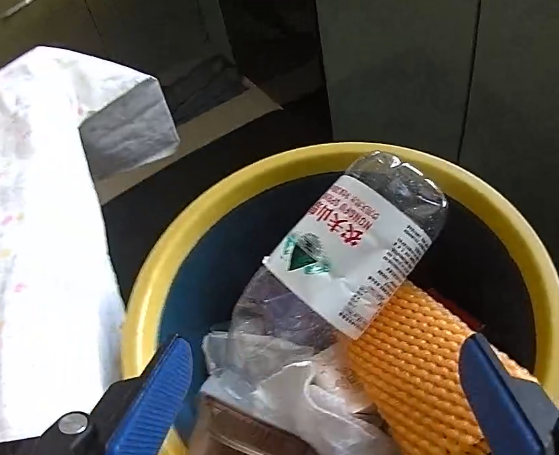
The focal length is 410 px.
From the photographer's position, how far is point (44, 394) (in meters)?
0.150

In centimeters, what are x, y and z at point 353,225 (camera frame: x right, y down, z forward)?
(3.7, -0.1, 20.6)

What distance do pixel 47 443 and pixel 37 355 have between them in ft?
0.381

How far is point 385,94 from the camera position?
718mm

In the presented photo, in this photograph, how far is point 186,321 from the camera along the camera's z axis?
0.250m

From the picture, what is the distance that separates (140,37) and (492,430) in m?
1.644

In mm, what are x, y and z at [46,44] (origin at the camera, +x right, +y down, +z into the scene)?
(-864, -658, 1221)

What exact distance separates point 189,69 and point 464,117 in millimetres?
1324

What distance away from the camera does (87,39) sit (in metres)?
1.294

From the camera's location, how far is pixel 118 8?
4.201ft

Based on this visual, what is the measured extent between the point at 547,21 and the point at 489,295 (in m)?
0.327

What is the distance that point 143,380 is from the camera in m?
0.095

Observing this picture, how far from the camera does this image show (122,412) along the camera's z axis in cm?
8.3

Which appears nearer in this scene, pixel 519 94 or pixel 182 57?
pixel 519 94

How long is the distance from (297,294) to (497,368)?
0.423 ft

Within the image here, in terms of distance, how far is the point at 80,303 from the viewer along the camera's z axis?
0.208 meters

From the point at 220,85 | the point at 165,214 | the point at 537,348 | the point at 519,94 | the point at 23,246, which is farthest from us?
the point at 220,85

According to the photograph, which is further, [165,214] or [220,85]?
[220,85]

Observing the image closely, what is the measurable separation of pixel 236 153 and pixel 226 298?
1.001 meters

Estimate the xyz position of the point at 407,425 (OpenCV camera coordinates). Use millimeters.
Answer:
(60, 95, 175)

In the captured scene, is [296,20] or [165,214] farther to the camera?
[165,214]

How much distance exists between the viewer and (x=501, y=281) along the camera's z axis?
0.213 metres

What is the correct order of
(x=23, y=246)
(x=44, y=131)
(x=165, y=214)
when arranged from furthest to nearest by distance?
(x=165, y=214)
(x=44, y=131)
(x=23, y=246)
